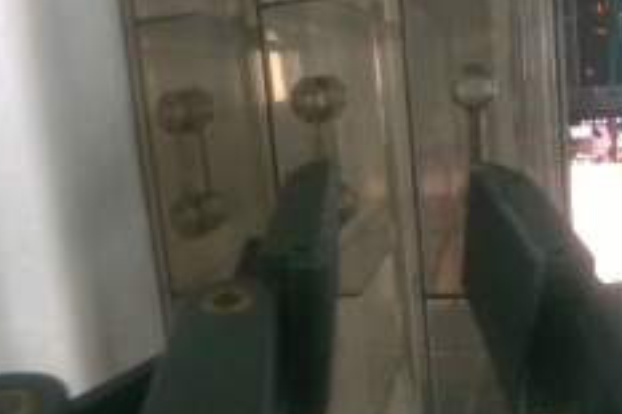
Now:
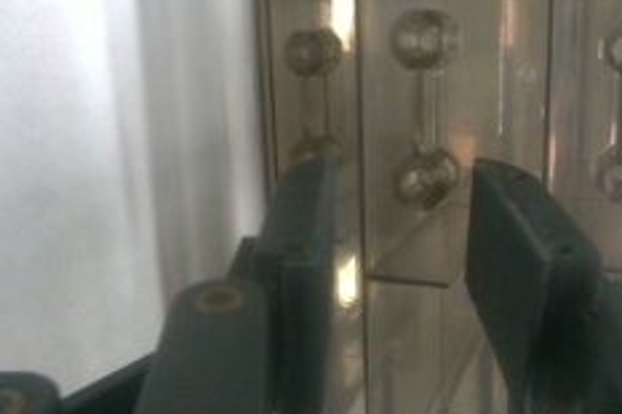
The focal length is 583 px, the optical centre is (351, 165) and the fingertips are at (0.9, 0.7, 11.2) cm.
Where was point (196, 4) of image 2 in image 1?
[64, 68]
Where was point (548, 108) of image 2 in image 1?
[412, 143]
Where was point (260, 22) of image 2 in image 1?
[134, 85]
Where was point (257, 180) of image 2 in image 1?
[144, 238]
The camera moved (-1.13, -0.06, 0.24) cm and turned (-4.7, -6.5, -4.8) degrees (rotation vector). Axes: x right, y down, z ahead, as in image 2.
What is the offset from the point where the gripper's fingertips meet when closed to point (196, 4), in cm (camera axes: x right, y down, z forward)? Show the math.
Match in image 1: (64, 68)
Lens distortion: small
Corrected for the turn = (64, 68) rotated by (4.7, 6.5, 4.8) degrees = (148, 3)
Disparity in x = 148 − 196 = -48 px
Pixels from centre = 148 − 351 = -203 px
Depth = (focal length × move right − pixels from centre × move ahead) / disparity = (583 × (-1.13) − (-203) × 0.24) / (-48) = (-658.79 − (-48.72)) / (-48) = -610.07 / (-48) = 12.7 cm
Right of the camera = (x − centre x) × depth / focal length = (196 − 351) × 12.7 / 583 = -3.4 cm
Down from the camera = (y − centre y) × depth / focal length = (4 − 165) × 12.7 / 583 = -3.5 cm
From the fingertips = (right, down, depth) − fingertips = (-3.4, -3.5, 12.7) − (0.9, 0.7, 11.2) = (-4.3, -4.2, 1.5) cm
Between the fingers? no
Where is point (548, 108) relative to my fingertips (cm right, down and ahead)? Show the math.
Match in image 1: (412, 143)
Lens distortion: small
Corrected for the turn = (412, 143) rotated by (4.7, 6.5, 4.8) degrees = (484, 102)
Disparity in x = 484 − 548 = -64 px
Pixels from centre = 484 − 351 = 133 px
Depth = (focal length × move right − pixels from centre × move ahead) / disparity = (583 × (-1.13) − 133 × 0.24) / (-64) = (-658.79 − 31.92) / (-64) = -690.71 / (-64) = 10.8 cm
Right of the camera = (x − centre x) × depth / focal length = (548 − 351) × 10.8 / 583 = 3.6 cm
Down from the camera = (y − centre y) × depth / focal length = (108 − 165) × 10.8 / 583 = -1.1 cm
From the fingertips = (right, down, depth) − fingertips = (3.6, -1.1, 10.8) − (0.9, 0.7, 11.2) = (2.7, -1.8, -0.4) cm
Between the fingers? maybe
